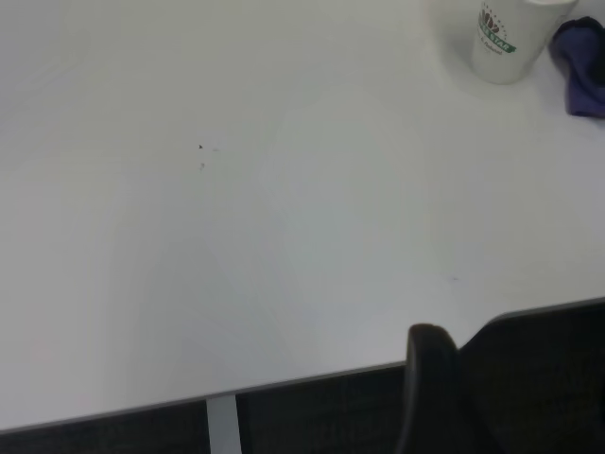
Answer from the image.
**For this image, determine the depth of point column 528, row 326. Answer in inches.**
That's 55.8 inches.

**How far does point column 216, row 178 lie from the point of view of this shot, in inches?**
It's about 21.8 inches away.

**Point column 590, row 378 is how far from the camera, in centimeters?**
It's 136.4 centimeters away.

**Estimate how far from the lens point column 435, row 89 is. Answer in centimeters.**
About 59.8 centimeters.

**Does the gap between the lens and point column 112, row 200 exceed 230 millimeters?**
Yes.

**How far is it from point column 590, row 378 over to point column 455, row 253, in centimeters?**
About 104.6 centimeters apart.

